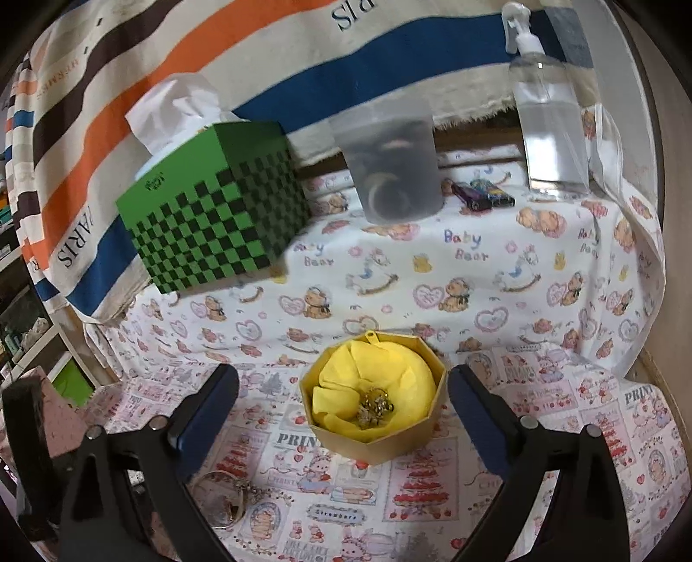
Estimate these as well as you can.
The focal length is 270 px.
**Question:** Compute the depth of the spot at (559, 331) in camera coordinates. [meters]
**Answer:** 0.211 meters

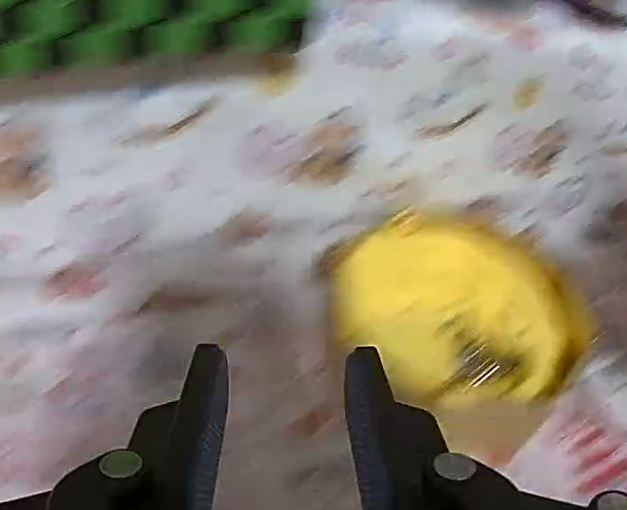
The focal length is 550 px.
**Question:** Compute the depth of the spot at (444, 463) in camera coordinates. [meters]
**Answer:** 0.080 meters

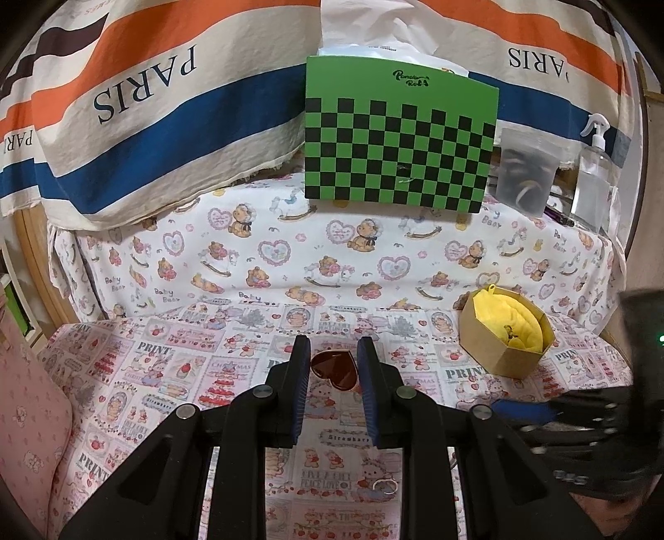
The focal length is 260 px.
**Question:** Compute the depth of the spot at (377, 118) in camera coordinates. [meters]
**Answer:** 0.176 meters

